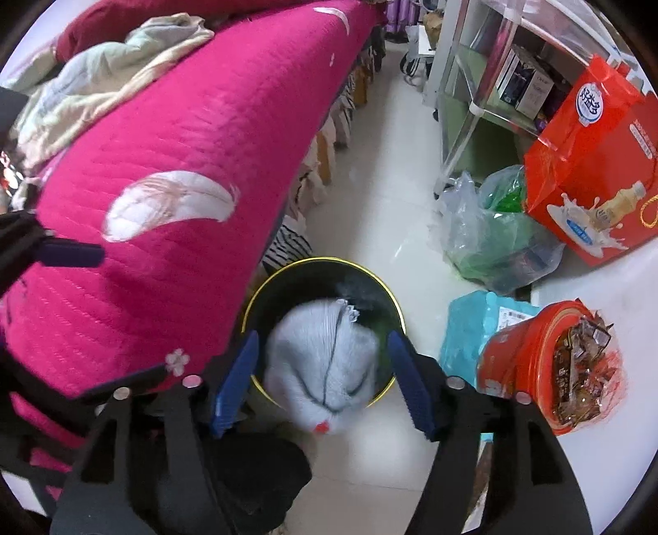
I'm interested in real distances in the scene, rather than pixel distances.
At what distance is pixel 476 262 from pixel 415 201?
0.27 m

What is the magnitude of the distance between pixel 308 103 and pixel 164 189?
0.29 meters

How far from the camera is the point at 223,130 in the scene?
0.21m

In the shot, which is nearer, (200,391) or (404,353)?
(200,391)

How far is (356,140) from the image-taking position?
77.0cm

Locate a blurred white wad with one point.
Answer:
(321,366)

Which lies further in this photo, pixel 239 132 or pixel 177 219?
pixel 239 132

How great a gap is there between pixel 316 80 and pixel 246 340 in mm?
438

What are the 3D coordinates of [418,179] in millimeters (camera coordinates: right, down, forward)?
(295, -284, 719)

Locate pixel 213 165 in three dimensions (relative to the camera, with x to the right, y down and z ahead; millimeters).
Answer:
(-104, -99, 208)

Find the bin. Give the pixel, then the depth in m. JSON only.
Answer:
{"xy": [263, 296], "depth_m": 0.385}

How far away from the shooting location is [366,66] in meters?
0.69

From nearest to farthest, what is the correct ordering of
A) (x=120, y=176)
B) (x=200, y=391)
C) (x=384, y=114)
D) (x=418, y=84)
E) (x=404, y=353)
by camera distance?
(x=200, y=391)
(x=404, y=353)
(x=120, y=176)
(x=384, y=114)
(x=418, y=84)

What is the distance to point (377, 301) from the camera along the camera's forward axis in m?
0.43

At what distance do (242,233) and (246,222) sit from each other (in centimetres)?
1.5

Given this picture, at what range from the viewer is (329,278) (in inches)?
18.18

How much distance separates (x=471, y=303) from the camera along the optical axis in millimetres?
488

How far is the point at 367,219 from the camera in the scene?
26.68 inches

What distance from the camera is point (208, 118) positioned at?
20.0cm
